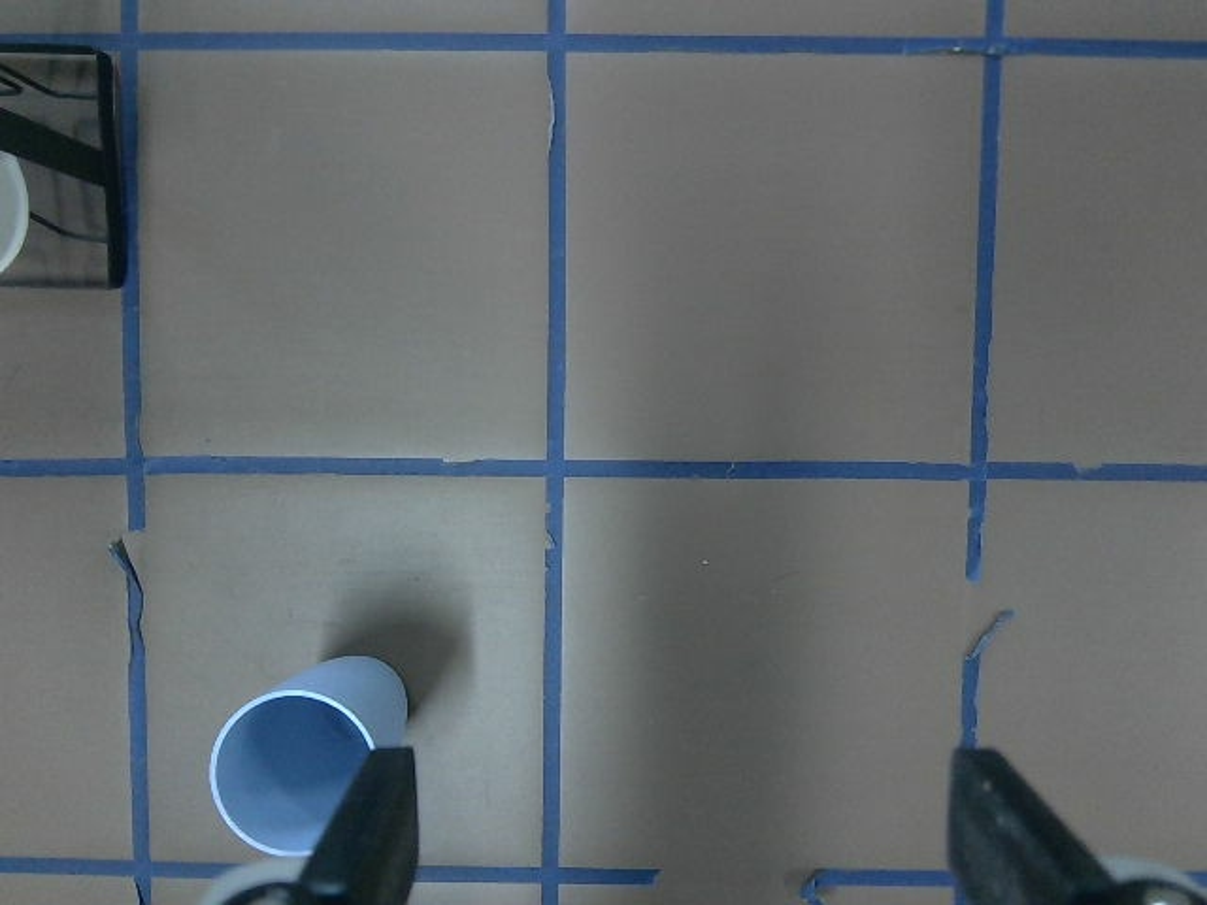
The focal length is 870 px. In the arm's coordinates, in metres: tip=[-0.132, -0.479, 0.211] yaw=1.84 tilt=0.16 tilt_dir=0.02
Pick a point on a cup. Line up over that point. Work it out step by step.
Cup: at (287, 758)
Where the gripper would land: (655, 422)
Offset right in the picture ≈ -0.177 m
Offset up in the picture ≈ -0.152 m
Picture right, in the arm's axes = (cos(yaw), sin(yaw)) = (cos(1.84), sin(1.84)) = (-0.266, 0.964)
Picture up, in the arm's axes = (-sin(yaw), cos(yaw)) = (-0.964, -0.266)
Move = offset right · picture right + offset up · picture up = -0.177 · (-0.266, 0.964) + (-0.152) · (-0.964, -0.266) = (0.194, -0.130) m
Goal = tip + move = (-0.132, -0.479) + (0.194, -0.130) = (0.062, -0.609) m
Length of the move = √(0.194² + (-0.130)²) = 0.234 m
Lined up already (within 0.02 m)? 0.234 ≥ 0.02, so no
